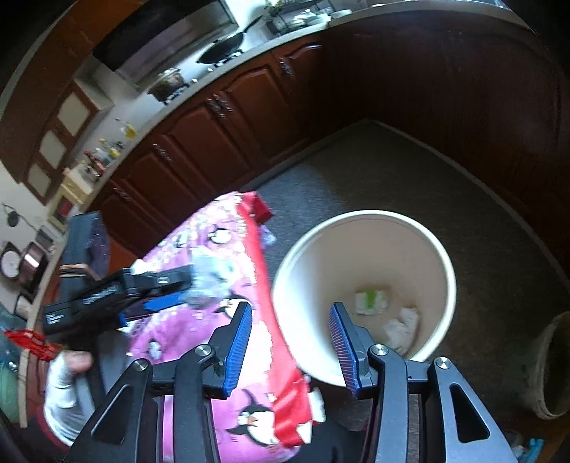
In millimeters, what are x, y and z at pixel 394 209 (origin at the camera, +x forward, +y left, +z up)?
(851, -464, 184)

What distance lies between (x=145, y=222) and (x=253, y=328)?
146.5cm

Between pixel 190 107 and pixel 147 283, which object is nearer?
pixel 147 283

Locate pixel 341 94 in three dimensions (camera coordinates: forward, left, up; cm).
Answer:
(107.9, -34.4, 98.4)

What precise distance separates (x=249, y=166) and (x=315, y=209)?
54.0cm

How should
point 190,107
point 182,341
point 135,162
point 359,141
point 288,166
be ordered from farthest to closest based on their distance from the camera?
point 288,166, point 359,141, point 135,162, point 190,107, point 182,341

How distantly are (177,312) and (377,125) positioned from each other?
1.537 metres

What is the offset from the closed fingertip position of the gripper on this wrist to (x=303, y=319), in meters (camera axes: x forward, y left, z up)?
(0.261, -0.030, -0.085)

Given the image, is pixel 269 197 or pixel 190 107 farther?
pixel 269 197

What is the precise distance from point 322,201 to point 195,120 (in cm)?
83.5

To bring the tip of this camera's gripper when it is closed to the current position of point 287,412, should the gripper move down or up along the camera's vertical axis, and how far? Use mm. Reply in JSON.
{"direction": "down", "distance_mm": 108}

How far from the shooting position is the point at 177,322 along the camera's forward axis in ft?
0.954

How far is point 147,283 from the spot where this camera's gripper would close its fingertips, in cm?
10.5

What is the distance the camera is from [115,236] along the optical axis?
1.273 m

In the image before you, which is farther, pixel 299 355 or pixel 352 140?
pixel 352 140

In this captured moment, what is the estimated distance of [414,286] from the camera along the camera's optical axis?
0.405 m

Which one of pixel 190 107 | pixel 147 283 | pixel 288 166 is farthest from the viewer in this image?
pixel 288 166

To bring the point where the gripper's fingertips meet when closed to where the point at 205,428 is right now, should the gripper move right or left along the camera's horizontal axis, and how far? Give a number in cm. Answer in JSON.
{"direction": "left", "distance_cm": 2.4}

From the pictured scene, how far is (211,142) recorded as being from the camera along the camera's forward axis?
1107 mm

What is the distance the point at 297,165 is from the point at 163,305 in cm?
130.6

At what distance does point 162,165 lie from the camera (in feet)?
3.592

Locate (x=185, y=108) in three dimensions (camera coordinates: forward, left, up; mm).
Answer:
(912, 551, 783)

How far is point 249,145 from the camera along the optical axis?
1191 mm

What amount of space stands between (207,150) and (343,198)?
818mm

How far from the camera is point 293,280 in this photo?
1.228ft

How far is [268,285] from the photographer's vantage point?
303 millimetres

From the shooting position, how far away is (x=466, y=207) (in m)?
0.667
